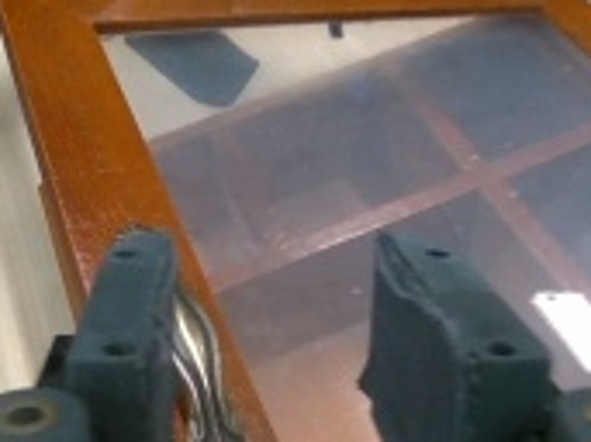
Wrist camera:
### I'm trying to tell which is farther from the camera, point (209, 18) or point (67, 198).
point (209, 18)

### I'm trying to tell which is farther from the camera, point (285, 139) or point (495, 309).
point (285, 139)

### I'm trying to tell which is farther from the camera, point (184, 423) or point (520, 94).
point (520, 94)

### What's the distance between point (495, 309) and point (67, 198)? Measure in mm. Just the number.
106

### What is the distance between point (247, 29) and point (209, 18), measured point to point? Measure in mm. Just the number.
13

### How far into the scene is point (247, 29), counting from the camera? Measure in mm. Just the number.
231

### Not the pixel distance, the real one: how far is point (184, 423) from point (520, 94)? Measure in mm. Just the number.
171

